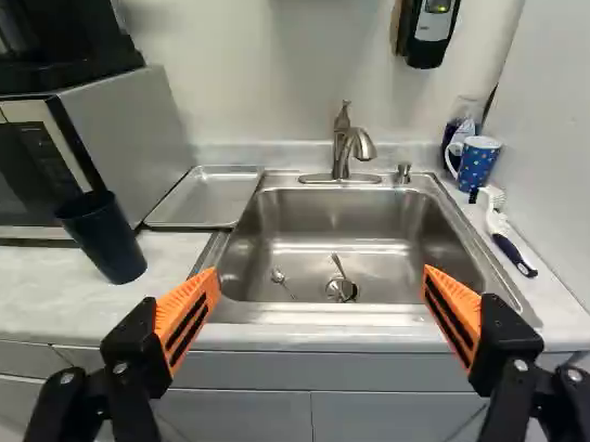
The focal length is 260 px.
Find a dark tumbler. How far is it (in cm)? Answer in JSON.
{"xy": [92, 217], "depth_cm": 39.0}
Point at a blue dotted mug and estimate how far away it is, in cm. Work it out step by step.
Location: (479, 150)
Endpoints: (467, 137), (485, 181)
Span in the image = √((485 - 467)² + (181 - 137)²) = 48 px
Real span ≈ 12.5 cm
Distance from the camera = focal length × real span / span in the image = 260 × 12.5 / 48 = 67.7 cm
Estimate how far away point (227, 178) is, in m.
0.795
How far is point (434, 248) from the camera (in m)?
0.661
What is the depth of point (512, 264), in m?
0.497
